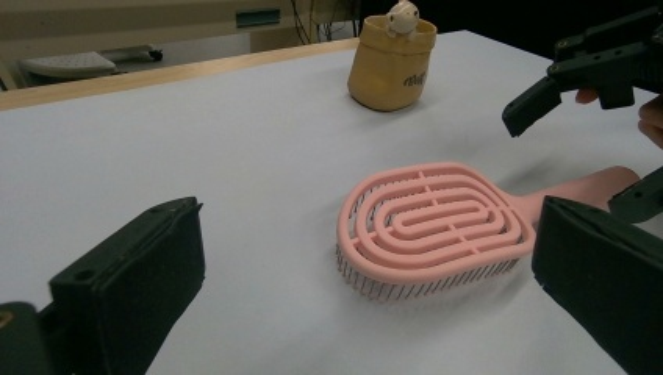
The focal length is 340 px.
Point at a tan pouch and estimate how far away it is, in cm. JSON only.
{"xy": [391, 66], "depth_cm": 32.5}
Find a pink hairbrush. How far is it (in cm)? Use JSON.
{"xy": [429, 224], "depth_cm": 18.5}
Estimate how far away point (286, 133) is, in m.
0.305
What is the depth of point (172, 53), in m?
2.034
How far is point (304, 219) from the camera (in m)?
0.224
